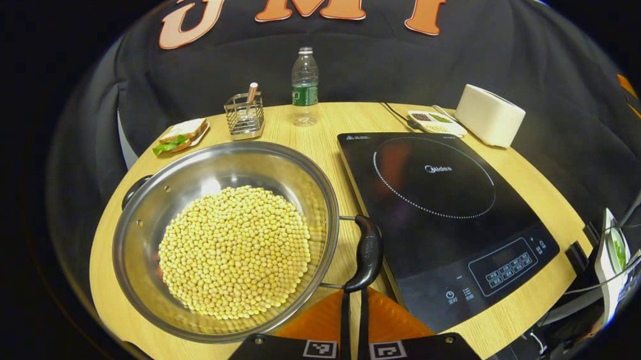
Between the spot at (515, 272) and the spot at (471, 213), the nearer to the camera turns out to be the spot at (515, 272).
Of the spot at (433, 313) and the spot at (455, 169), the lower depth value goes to the spot at (433, 313).
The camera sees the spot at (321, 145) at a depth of 17 inches.
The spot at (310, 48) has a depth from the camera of 15 inches.
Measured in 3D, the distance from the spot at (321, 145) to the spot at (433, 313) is 15 inches.
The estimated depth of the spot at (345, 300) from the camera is 4 inches.
